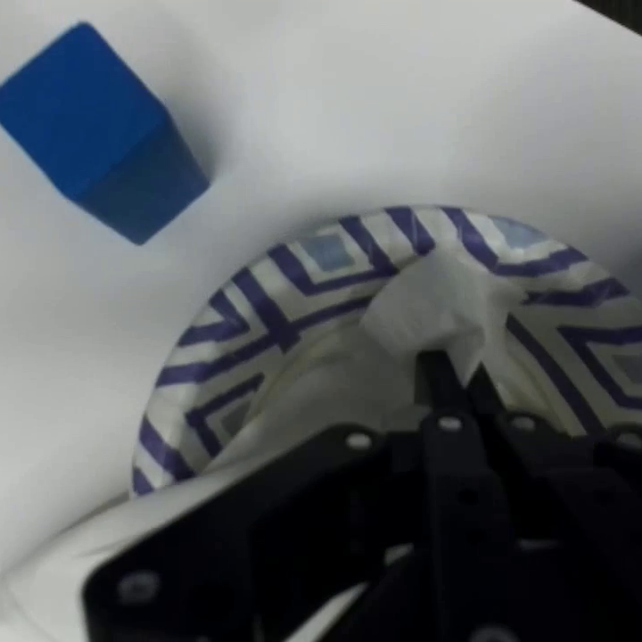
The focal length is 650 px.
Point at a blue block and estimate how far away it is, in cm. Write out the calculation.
Position in the image: (99, 126)
Edges: (52, 182), (152, 93)
Size in pixels = sqrt((152 - 52)^2 + (182 - 93)^2) = 134 px
Physical size ≈ 3.0 cm
Distance from the camera = focal length * physical size / size in pixels = 650 * 3.0 / 134 = 14.6 cm
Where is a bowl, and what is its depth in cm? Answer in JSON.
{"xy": [232, 330], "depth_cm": 18.8}
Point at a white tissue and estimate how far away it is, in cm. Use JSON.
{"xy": [432, 302], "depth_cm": 17.7}
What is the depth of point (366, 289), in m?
0.192
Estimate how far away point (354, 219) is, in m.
0.187
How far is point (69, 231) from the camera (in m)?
0.210
